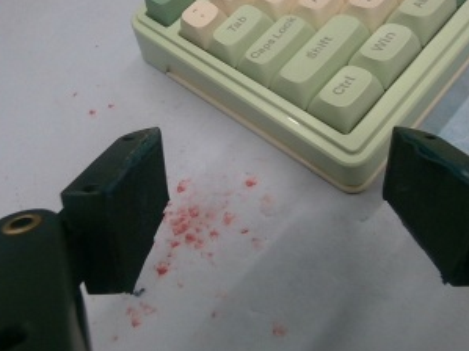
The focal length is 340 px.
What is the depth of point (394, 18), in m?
0.128
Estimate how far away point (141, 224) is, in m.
0.090
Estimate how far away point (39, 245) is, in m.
0.066
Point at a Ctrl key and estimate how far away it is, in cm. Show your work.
Location: (352, 91)
Edges: (326, 121), (368, 72)
Apparent size = √((368 - 326)² + (121 - 72)²) = 65 px
True size ≈ 2.2 cm
Depth = focal length × true size / apparent size = 340 × 2.2 / 65 = 11.5 cm
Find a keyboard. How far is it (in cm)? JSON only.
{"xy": [327, 63], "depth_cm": 12.4}
